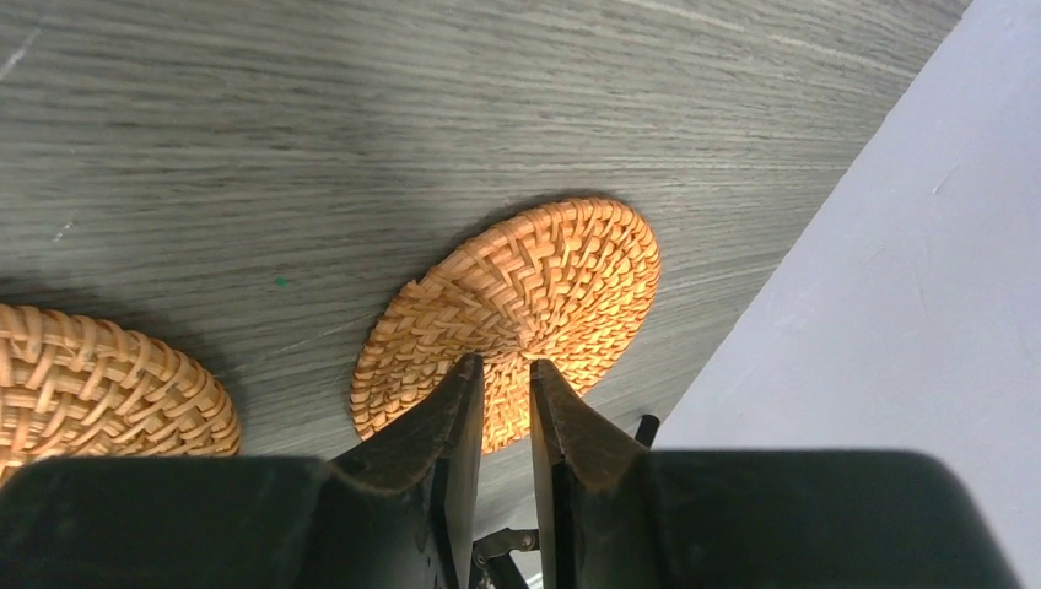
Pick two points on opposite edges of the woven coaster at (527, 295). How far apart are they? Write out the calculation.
True size ≈ 10.2 cm
Edges: (358, 436), (649, 229)
Size in the image = √((649 - 358)² + (436 - 229)²) = 357 px
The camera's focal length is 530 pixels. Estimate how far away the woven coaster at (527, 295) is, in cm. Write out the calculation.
Depth = focal length × true size / size in the image = 530 × 10.2 / 357 = 15.1 cm
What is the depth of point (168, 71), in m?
0.072
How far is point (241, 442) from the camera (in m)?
0.129
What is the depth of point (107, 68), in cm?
6.9
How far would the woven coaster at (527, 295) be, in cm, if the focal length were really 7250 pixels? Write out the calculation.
Depth = focal length × true size / size in the image = 7250 × 10.2 / 357 = 207.1 cm
